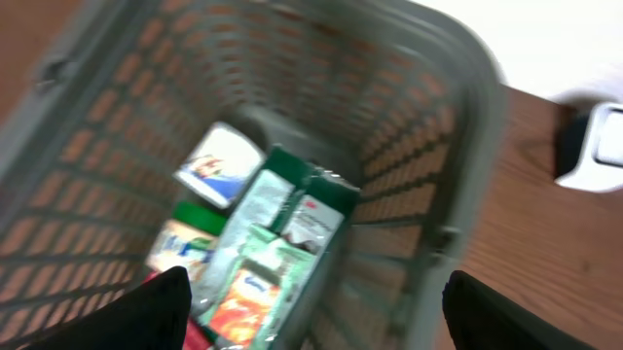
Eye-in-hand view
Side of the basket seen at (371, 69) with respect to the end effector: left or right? Right.
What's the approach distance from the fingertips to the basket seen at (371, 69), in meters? Around 0.236 m.
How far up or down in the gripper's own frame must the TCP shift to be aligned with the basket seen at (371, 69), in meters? 0.032 m up.
